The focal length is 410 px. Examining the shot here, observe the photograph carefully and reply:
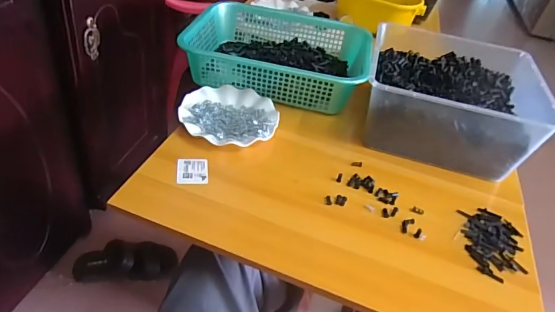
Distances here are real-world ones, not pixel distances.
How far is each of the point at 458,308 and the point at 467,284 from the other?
0.134 feet

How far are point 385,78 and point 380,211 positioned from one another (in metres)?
0.297

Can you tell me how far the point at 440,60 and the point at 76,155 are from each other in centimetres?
84.6

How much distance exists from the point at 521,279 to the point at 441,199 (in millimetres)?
153

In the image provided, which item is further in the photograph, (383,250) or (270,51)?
(270,51)

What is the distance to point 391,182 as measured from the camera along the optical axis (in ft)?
2.298

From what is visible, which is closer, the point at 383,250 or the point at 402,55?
the point at 383,250

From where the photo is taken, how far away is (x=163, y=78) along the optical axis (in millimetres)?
1222

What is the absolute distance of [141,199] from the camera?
1.947 ft

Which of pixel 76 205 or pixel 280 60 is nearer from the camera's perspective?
pixel 280 60

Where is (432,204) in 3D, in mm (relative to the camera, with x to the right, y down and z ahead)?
(244, 76, 675)

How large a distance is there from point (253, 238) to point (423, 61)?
0.547 m

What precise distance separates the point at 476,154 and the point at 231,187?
411 millimetres

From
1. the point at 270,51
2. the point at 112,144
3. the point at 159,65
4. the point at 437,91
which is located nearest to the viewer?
the point at 437,91

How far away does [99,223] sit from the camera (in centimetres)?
109.9

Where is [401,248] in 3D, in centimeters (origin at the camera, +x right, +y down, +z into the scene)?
(17.5, 13.2, 60.8)

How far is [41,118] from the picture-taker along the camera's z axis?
0.796 meters

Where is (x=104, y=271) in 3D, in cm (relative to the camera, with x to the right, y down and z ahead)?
(-44.4, 29.6, 101.9)

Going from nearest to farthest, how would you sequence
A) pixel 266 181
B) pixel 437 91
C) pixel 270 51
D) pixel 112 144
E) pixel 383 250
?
pixel 383 250 < pixel 266 181 < pixel 437 91 < pixel 270 51 < pixel 112 144

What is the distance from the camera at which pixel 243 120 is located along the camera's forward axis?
29.68 inches

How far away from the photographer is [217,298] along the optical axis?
58.1cm

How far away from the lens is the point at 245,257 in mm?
565

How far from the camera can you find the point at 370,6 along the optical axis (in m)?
1.117
